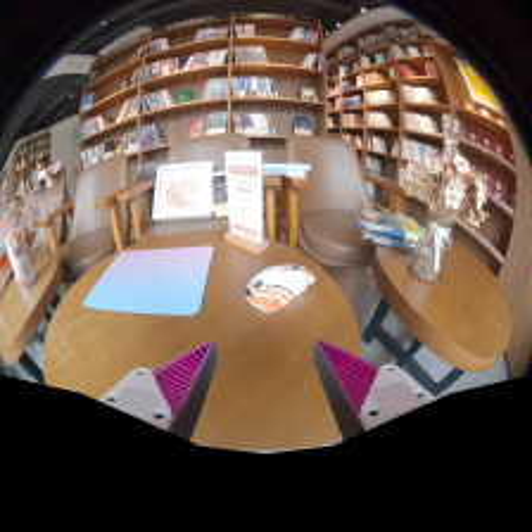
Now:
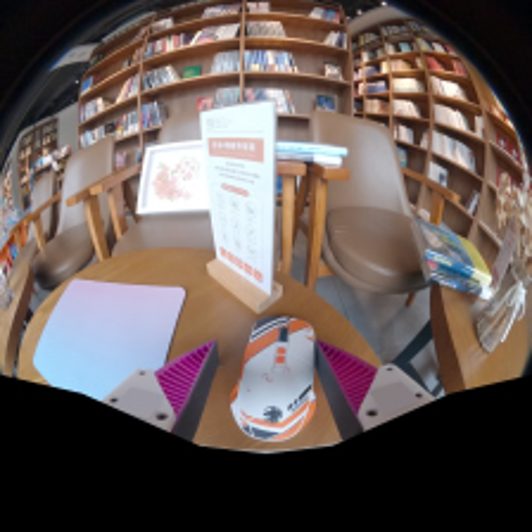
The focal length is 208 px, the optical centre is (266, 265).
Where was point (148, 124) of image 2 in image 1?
[146, 145]
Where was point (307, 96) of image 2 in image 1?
[286, 117]
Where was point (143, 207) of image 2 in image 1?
[158, 214]
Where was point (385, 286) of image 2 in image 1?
[345, 259]
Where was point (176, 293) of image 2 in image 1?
[207, 249]
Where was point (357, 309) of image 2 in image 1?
hidden
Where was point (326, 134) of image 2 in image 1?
[299, 153]
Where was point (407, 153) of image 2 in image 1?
[381, 162]
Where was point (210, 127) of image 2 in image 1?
[230, 159]
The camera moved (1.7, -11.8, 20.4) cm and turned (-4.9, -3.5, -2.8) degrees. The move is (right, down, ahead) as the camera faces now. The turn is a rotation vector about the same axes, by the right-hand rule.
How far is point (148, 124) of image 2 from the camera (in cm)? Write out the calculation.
In image 1: (146, 145)
Lens distortion: too large to triangulate
Depth ≈ 119.9 cm
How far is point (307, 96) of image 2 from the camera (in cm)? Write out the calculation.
In image 1: (286, 117)
Lens distortion: too large to triangulate
Depth ≈ 132.9 cm
